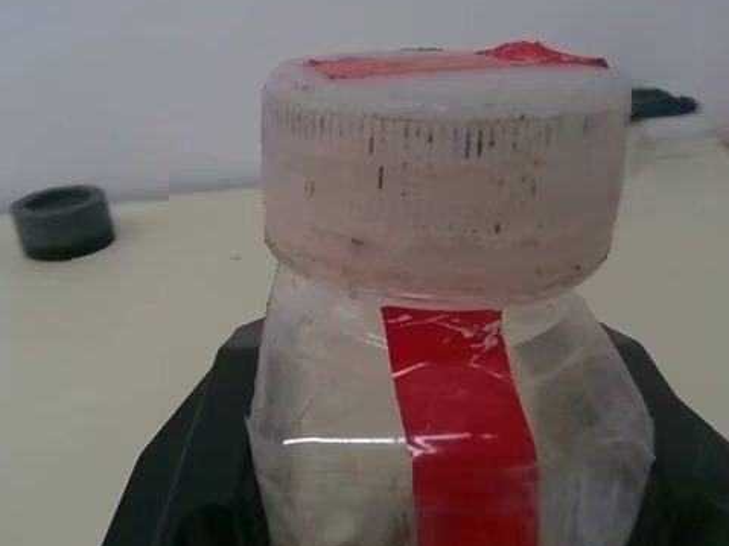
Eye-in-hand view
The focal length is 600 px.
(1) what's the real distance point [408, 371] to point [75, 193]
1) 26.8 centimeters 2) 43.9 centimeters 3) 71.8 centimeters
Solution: 2
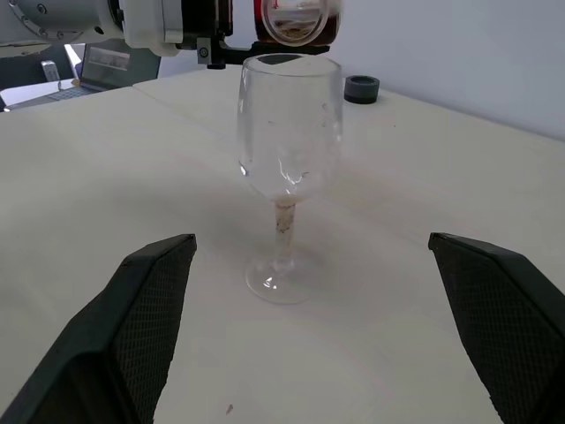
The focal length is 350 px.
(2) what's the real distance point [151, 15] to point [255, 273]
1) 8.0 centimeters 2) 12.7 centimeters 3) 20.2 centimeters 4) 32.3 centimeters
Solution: 3
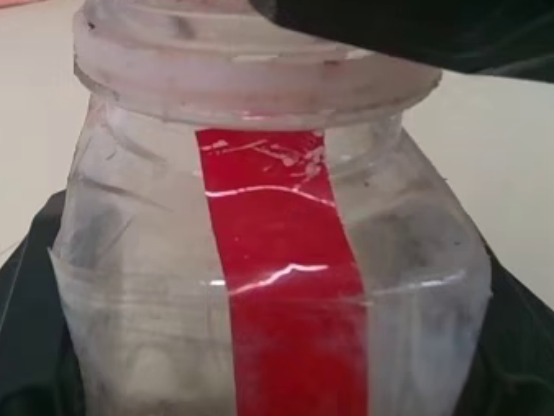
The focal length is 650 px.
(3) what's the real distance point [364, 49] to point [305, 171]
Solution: 1.3 centimeters
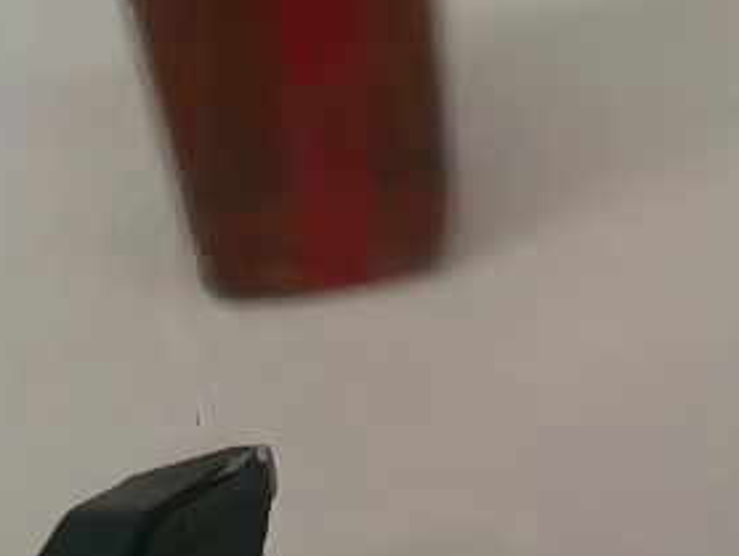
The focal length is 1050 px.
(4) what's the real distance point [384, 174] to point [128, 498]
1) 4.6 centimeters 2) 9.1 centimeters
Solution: 2
